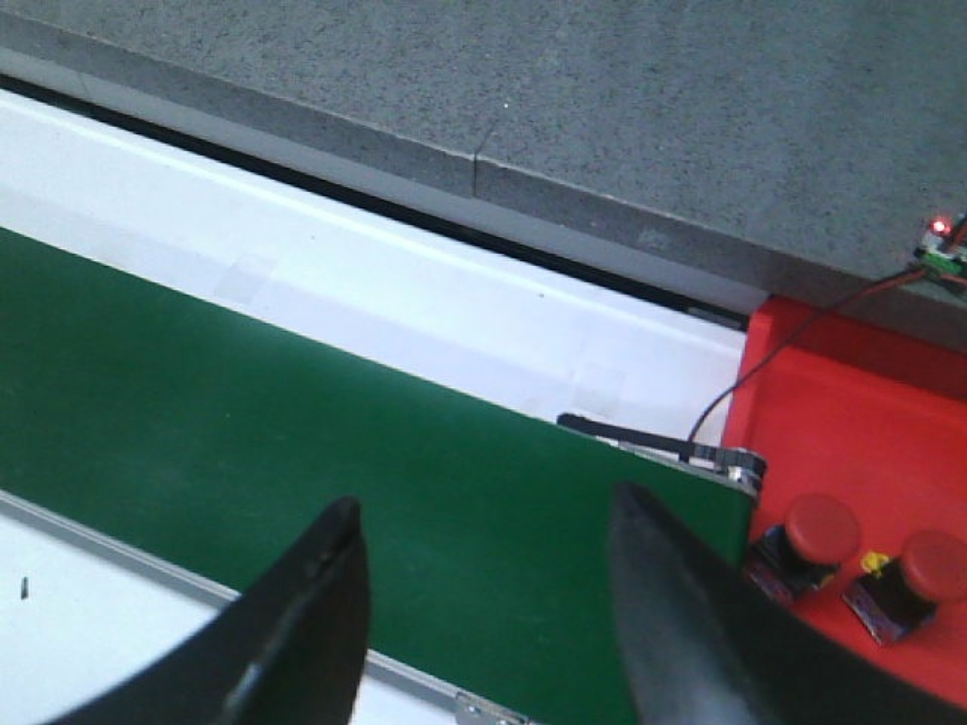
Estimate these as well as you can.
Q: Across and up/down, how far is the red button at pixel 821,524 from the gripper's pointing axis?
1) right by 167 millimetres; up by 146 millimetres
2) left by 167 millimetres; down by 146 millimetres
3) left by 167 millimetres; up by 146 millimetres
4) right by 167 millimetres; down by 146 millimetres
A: 4
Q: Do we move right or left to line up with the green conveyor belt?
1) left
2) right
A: 1
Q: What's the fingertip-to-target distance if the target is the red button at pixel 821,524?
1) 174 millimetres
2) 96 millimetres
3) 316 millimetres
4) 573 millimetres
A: 3
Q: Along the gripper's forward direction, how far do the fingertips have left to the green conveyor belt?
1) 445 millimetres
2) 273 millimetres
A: 2
